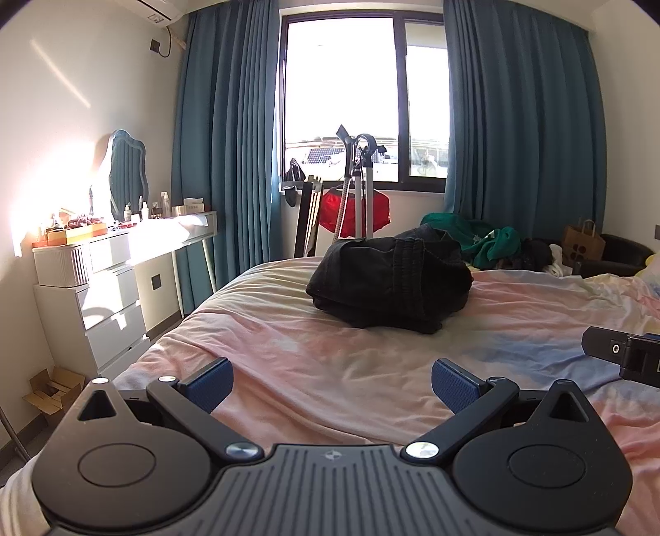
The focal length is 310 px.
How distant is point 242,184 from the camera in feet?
6.392

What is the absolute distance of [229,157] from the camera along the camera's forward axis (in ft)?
6.250

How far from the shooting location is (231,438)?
0.065 m

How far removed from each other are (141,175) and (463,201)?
2.051m

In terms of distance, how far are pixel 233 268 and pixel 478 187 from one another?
1.757m

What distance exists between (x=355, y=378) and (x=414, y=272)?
0.699 feet

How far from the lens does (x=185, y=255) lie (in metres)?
2.127

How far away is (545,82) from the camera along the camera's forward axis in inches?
54.50

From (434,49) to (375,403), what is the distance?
234.1 centimetres

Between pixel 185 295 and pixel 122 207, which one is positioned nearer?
pixel 122 207

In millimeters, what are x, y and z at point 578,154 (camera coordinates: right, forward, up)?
(1744, 1497, 934)

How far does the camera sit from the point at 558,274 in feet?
4.156

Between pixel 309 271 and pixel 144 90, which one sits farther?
pixel 144 90

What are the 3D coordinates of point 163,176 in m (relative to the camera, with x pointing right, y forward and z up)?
(-1.225, 1.867, 0.790)

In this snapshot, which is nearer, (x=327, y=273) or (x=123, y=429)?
(x=123, y=429)

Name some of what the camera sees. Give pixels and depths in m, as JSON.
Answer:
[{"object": "bed", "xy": [330, 371], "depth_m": 0.424}]

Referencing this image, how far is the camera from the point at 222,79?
1.731m

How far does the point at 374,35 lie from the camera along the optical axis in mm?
1709
